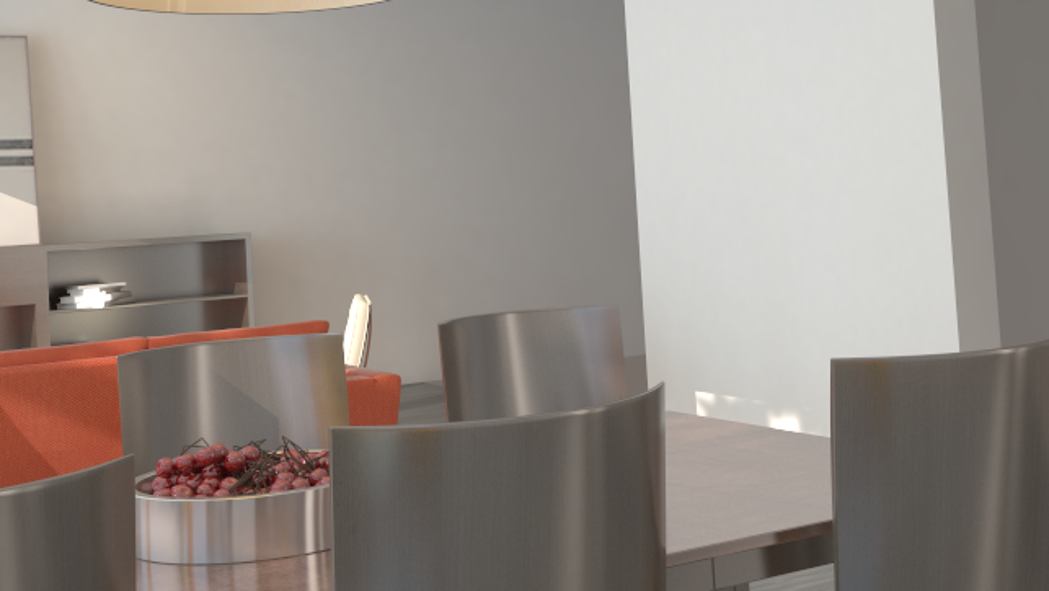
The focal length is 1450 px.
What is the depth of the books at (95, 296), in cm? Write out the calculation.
Edges: (59, 299), (130, 294)
Physical size ≈ 44.3 cm
Apparent size = √((130 - 59)² + (299 - 294)²) = 71 px
Depth = focal length · physical size / apparent size = 1450 · 44.3 / 71 = 904.7 cm
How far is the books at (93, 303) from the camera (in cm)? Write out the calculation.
Edges: (57, 303), (130, 301)
Physical size ≈ 44.9 cm
Apparent size = √((130 - 57)² + (303 - 301)²) = 73 px
Depth = focal length · physical size / apparent size = 1450 · 44.9 / 73 = 891.8 cm
